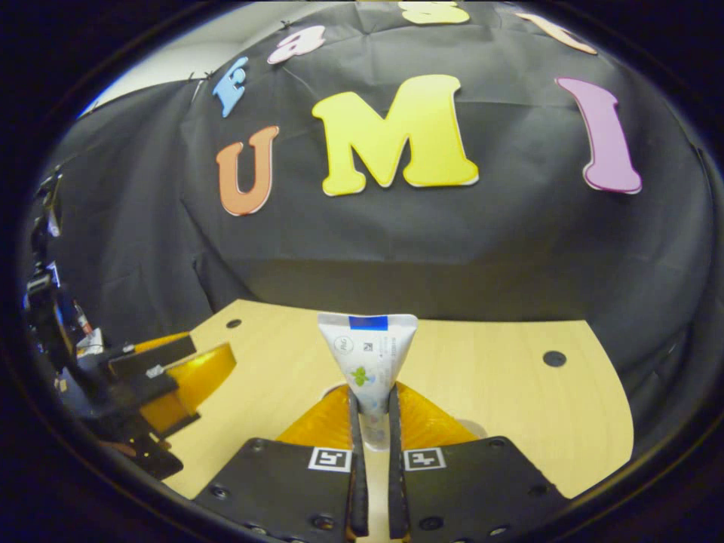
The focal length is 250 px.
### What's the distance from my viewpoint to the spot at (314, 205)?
approx. 57.1 centimeters

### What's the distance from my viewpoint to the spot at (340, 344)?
approx. 11.2 centimeters

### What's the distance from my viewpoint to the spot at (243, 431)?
approx. 27.3 centimeters

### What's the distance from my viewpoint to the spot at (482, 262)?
approx. 45.0 centimeters

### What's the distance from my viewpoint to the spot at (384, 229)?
approx. 51.5 centimeters

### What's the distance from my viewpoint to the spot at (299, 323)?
approx. 58.2 centimeters

